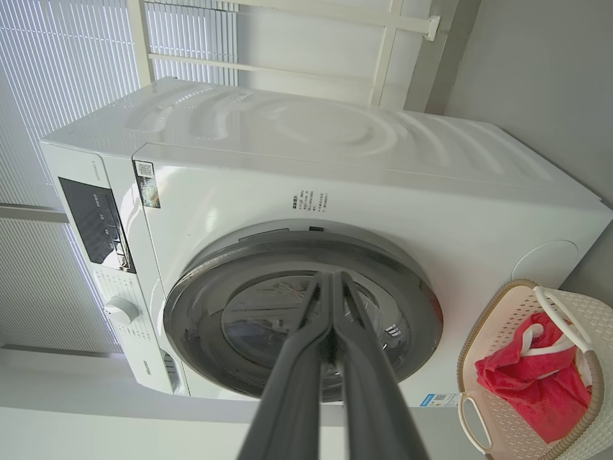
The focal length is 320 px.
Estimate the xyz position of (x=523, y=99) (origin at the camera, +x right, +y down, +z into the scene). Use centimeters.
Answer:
(49.3, -29.7, 68.1)

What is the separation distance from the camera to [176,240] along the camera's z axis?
0.48m

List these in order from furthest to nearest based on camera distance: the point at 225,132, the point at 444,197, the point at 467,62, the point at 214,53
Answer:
the point at 214,53
the point at 467,62
the point at 225,132
the point at 444,197

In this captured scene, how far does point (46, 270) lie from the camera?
1706mm

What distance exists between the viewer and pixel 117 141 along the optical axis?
441 millimetres

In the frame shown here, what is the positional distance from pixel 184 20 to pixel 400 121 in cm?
89.2

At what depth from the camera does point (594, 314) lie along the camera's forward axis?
40.1 centimetres

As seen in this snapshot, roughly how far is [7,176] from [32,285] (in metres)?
0.67

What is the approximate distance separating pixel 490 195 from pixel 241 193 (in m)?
0.34

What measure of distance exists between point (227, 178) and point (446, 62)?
0.92m

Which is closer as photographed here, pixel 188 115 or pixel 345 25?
pixel 188 115

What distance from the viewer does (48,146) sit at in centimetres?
42.2

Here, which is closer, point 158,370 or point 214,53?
point 158,370

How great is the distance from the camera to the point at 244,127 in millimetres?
537

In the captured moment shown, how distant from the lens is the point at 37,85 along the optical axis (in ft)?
3.98

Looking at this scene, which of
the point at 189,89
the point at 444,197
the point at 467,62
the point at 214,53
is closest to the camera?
the point at 444,197

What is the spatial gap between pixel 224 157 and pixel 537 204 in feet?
1.45

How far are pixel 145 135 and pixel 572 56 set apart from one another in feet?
2.48

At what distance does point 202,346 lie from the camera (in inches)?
22.50

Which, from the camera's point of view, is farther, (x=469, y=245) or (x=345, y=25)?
(x=345, y=25)

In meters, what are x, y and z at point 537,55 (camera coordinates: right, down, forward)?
(0.501, -0.379, 0.643)

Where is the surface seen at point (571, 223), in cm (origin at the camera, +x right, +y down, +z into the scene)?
(38.6, -0.9, 43.5)

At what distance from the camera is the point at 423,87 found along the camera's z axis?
1080 mm
